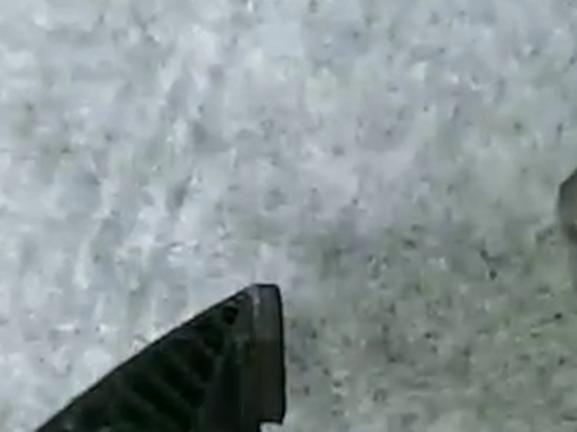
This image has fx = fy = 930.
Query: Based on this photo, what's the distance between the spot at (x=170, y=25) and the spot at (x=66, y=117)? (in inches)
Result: 0.8 inches
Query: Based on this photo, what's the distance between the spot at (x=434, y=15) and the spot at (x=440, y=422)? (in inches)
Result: 2.4 inches
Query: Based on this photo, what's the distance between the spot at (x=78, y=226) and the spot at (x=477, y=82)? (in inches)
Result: 2.4 inches
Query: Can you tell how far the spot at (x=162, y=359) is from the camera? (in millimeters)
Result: 113 millimeters
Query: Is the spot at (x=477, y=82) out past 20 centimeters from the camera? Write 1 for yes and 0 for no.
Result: 0
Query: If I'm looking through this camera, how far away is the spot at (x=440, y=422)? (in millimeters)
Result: 141 millimeters
